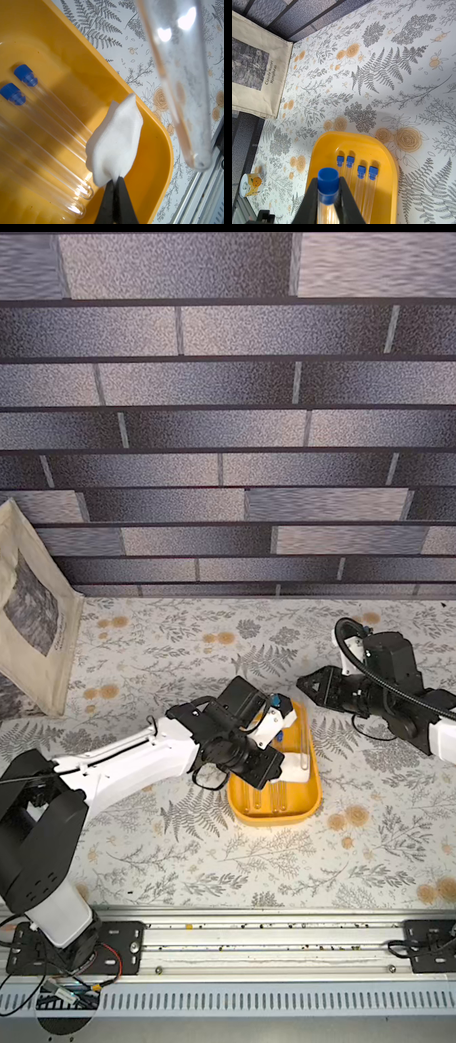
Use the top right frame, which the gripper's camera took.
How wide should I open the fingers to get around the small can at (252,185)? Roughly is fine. 4 inches.
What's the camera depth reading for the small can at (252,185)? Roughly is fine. 18 inches.
